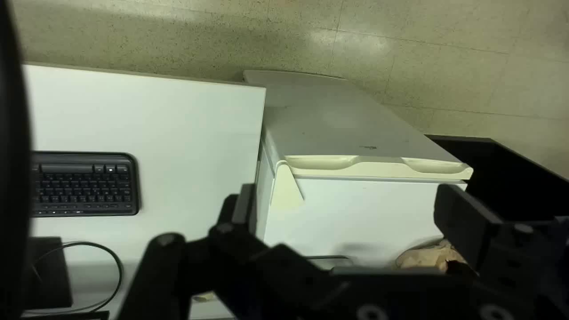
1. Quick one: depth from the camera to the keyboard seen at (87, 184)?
0.78m, roughly.
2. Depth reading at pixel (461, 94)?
Maybe 1.66m.
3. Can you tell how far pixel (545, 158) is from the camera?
I'd say 1.96m.
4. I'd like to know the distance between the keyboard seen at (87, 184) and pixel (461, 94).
Close to 1.68m.
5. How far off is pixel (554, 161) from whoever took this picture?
Close to 1.99m.
